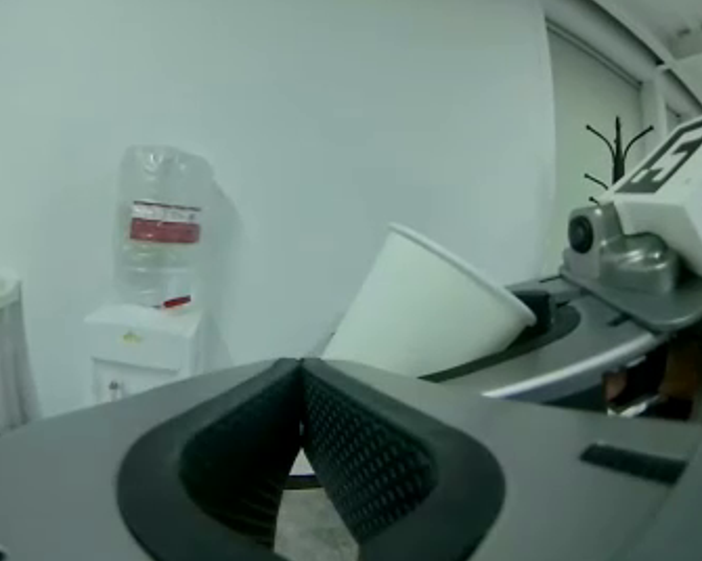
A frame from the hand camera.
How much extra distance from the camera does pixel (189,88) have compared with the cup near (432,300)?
~68.8 centimeters
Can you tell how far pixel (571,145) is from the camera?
~149.0 centimeters
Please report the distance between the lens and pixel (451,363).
~11.8 centimeters
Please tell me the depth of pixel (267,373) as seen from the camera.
~10.2 centimeters
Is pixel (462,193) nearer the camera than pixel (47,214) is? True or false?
False
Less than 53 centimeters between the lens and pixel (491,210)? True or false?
False
